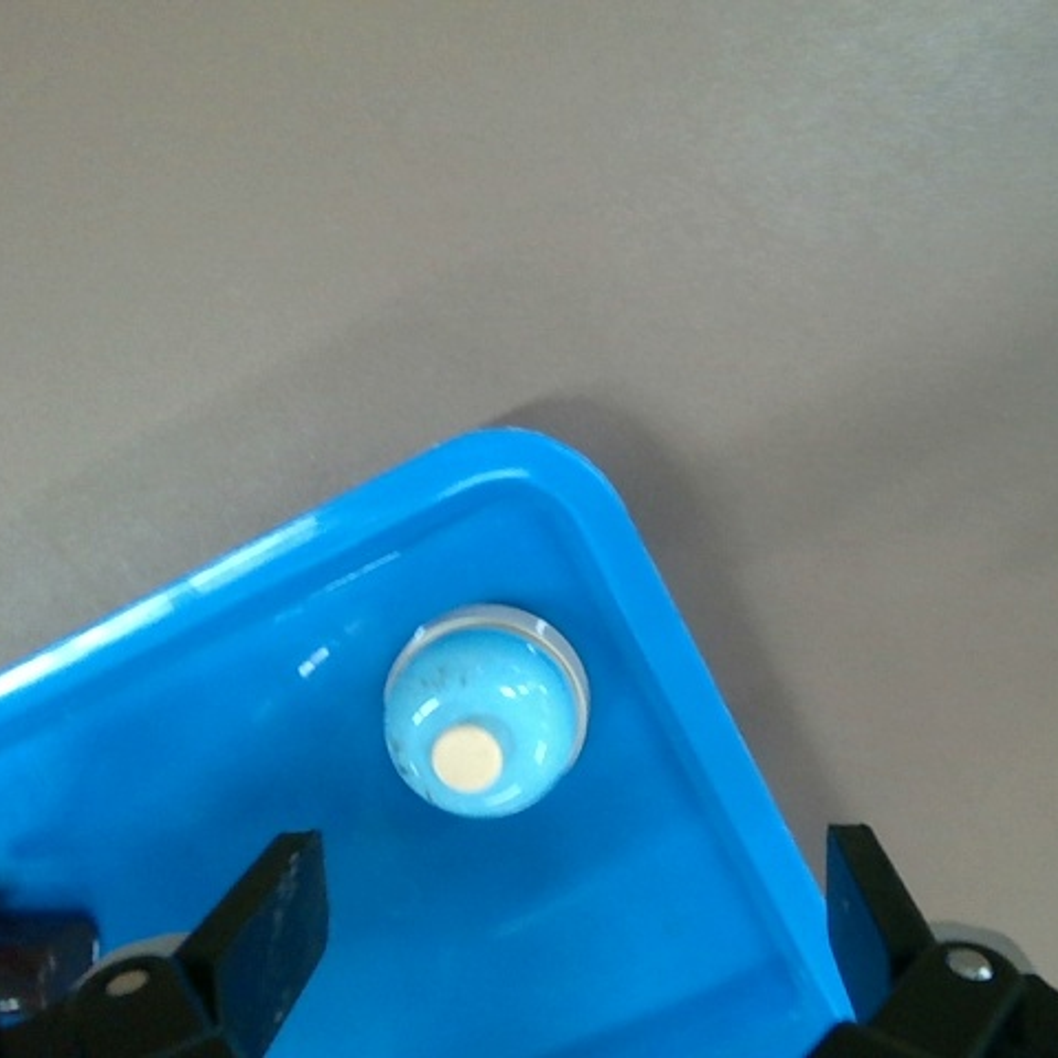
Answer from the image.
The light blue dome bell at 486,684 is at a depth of 24.6 centimetres.
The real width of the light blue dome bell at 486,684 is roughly 6.0 centimetres.
